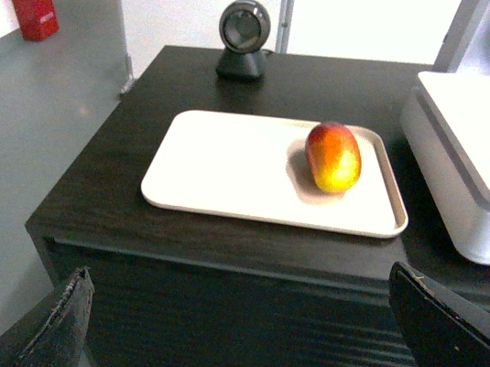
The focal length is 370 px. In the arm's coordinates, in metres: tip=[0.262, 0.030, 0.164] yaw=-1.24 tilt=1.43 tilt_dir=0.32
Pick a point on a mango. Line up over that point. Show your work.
Mango: pixel (333, 156)
Spot straight below the gripper: below the image
Gap right in the image ≈ 0.148 m
Gap up in the image ≈ 0.293 m
Image right, in the arm's axes = (cos(yaw), sin(yaw)) = (cos(-1.24), sin(-1.24)) = (0.325, -0.946)
Image up, in the arm's axes = (-sin(yaw), cos(yaw)) = (0.946, 0.325)
Move = gap right · image right + gap up · image up = 0.148 · (0.325, -0.946) + 0.293 · (0.946, 0.325) = (0.325, -0.045) m
Goal = tip + move = (0.262, 0.030) + (0.325, -0.045) = (0.587, -0.015) m
Length of the move = √(0.325² + (-0.045)²) = 0.328 m
Lined up already (within 0.02 m)? 0.328 ≥ 0.02, so no
